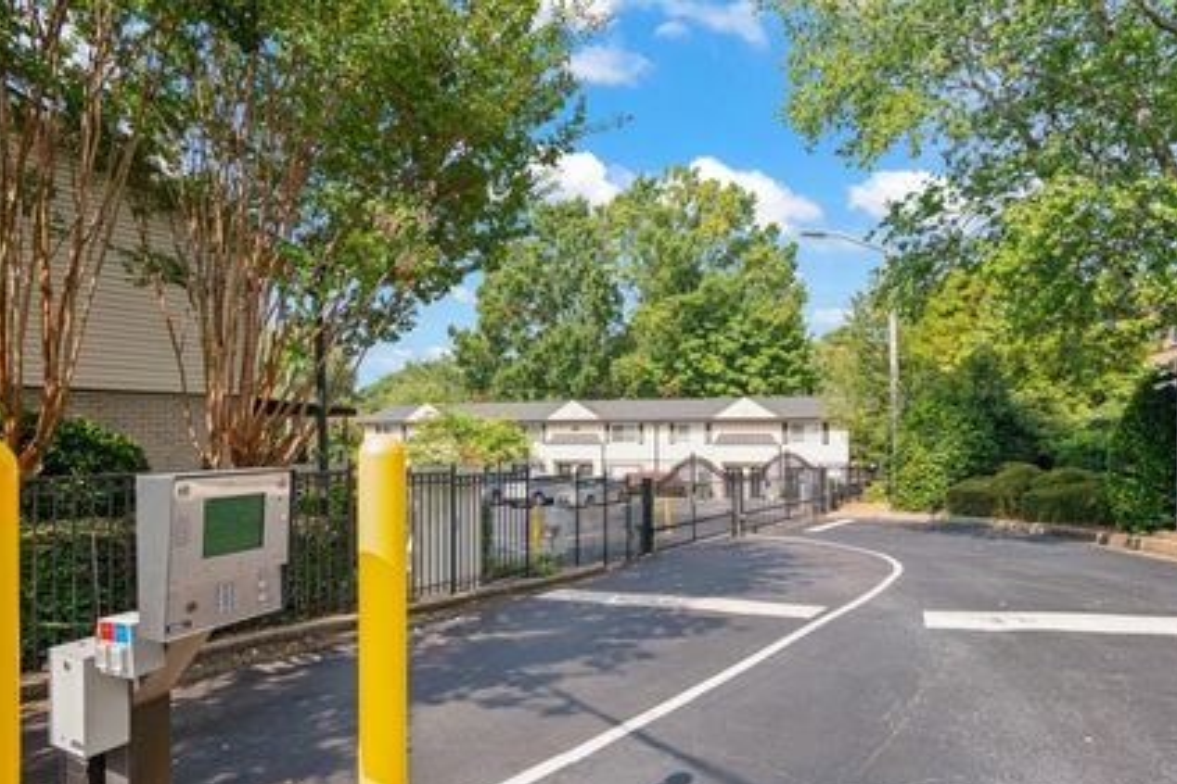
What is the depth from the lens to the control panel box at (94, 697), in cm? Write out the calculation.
Opposite edges: (87, 637), (87, 758)
True size across the view ≈ 31.7 cm
Size in the image = 758 - 637 = 121 px
Focal length ≈ 770 px
Distance from the camera = focal length * true size / size in the image = 770 * 31.7 / 121 = 201.7 cm
